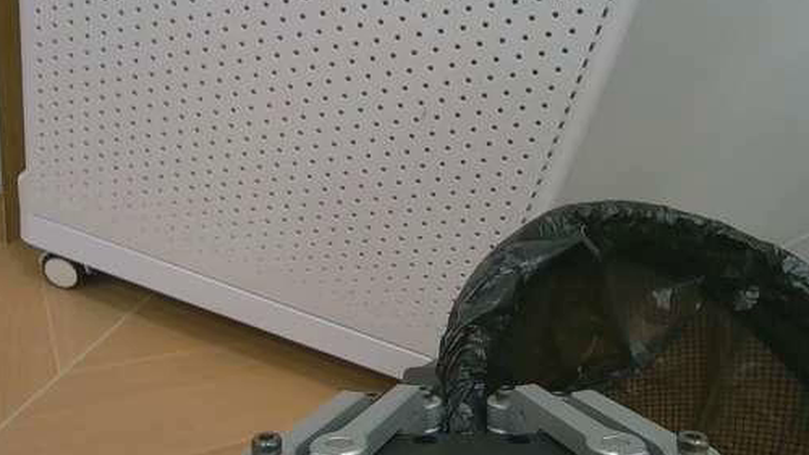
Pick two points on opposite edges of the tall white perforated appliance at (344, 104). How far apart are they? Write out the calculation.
Real size ≈ 55.9 cm
Edges: (25, 104), (592, 104)
Size in the image = 592 − 25 = 567 px
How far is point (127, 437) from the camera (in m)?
0.613
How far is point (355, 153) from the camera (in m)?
0.592
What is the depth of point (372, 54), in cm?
54.9
